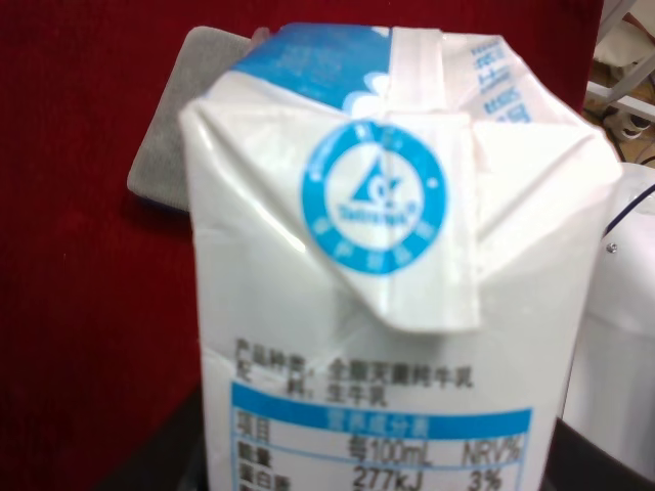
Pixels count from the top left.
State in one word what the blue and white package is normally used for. Storage
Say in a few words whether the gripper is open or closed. Can't tell; its jaws aren't clearly visible.
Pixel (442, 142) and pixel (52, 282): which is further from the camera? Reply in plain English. Of pixel (442, 142) and pixel (52, 282), the more distant from the viewpoint is pixel (52, 282).
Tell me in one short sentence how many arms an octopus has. An octopus has eight arms.
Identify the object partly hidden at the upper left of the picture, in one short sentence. It is a flat grey object with rounded corners and a soft-looking surface.
